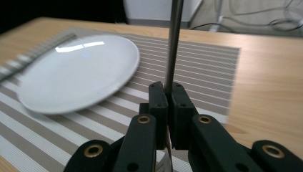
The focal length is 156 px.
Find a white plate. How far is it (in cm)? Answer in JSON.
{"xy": [78, 71], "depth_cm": 27.6}
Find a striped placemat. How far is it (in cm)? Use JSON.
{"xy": [200, 68], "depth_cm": 24.7}
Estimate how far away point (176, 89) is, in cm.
9.4
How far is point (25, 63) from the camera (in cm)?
33.1
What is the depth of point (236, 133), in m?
0.17
